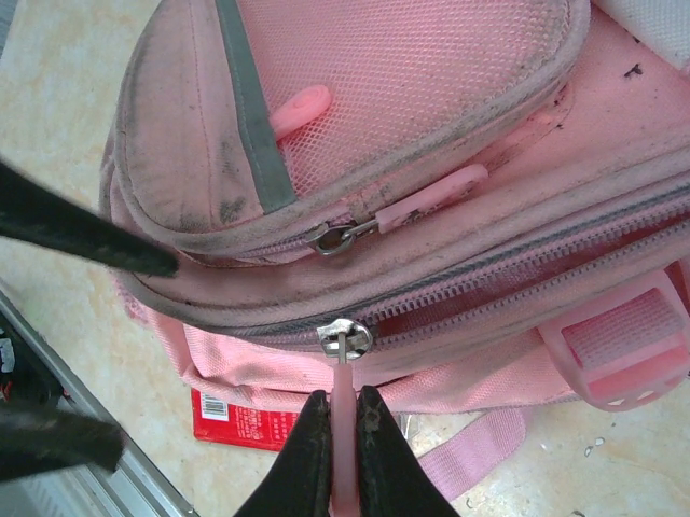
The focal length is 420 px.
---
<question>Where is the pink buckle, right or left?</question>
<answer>right</answer>
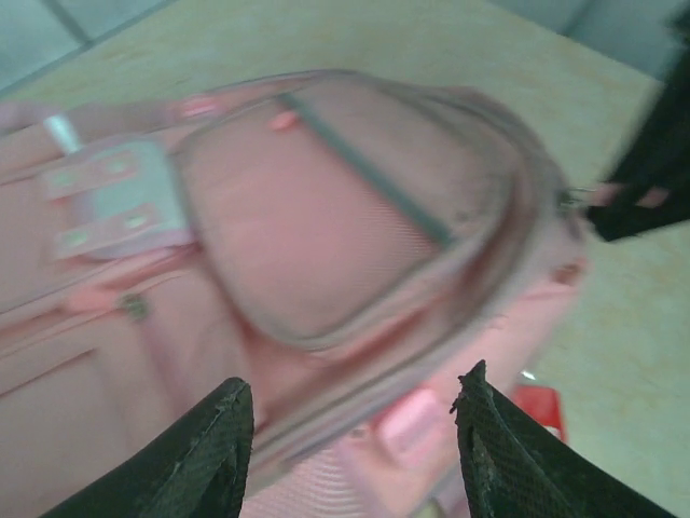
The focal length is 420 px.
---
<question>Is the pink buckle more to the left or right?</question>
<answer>left</answer>
